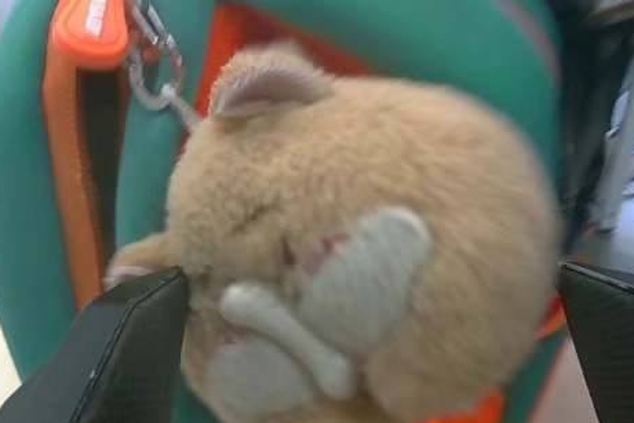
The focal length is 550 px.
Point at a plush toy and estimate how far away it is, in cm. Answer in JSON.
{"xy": [363, 232], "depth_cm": 8.6}
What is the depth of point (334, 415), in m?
0.097
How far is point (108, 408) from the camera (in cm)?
6.5
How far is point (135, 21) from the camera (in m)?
0.112
